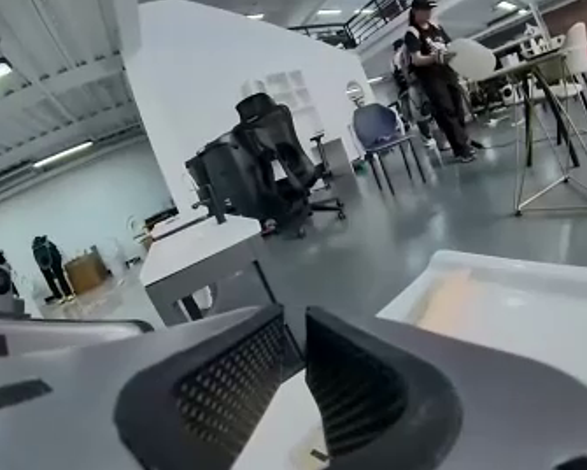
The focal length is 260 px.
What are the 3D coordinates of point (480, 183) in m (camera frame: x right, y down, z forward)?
(1.268, -0.300, 1.552)

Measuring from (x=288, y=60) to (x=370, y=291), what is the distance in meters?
3.98

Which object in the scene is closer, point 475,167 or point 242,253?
point 242,253

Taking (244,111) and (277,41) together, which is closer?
(244,111)

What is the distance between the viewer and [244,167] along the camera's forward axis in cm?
235.0

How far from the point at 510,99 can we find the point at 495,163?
3.42 metres

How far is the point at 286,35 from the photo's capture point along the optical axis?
3680mm

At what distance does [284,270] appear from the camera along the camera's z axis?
1.67 meters

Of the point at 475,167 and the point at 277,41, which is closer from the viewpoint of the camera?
the point at 475,167

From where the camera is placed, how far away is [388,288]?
1091mm

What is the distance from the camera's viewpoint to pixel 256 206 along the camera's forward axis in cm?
248.9

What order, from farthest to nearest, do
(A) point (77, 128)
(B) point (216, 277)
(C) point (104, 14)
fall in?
(A) point (77, 128) → (C) point (104, 14) → (B) point (216, 277)

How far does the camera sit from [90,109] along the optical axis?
3.31 m

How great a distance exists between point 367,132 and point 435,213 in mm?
1101

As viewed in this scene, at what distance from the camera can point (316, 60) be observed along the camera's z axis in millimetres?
3965

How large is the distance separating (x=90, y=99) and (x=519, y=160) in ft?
16.87

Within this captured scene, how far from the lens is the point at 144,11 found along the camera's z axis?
2.50m

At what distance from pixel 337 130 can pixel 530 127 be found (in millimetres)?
3144

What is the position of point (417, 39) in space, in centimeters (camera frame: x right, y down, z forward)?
(112.4, -167.3, 180.0)

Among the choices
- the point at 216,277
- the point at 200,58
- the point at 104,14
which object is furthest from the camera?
the point at 200,58

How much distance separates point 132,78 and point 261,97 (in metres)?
1.69

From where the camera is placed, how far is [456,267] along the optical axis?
10.20 inches

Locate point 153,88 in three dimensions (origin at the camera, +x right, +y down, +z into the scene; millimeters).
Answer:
(-1551, -1529, 2389)
